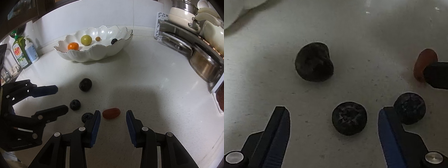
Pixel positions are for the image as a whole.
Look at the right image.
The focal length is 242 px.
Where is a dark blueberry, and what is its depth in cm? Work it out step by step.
Position in the image: (349, 118)
Edge pixels: (331, 118), (367, 118)
Size in the image = 367 − 331 = 36 px
Physical size ≈ 2.2 cm
Depth = focal length × physical size ÷ size in the image = 242 × 2.2 ÷ 36 = 14.8 cm
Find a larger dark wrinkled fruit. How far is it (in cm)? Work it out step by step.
Position in the image: (314, 62)
Edge pixels: (307, 44), (318, 82)
Size in the image = √((318 − 307)² + (82 − 44)²) = 40 px
Physical size ≈ 2.8 cm
Depth = focal length × physical size ÷ size in the image = 242 × 2.8 ÷ 40 = 16.9 cm
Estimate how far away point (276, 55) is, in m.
0.198
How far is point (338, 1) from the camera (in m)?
0.240
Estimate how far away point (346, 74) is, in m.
0.182
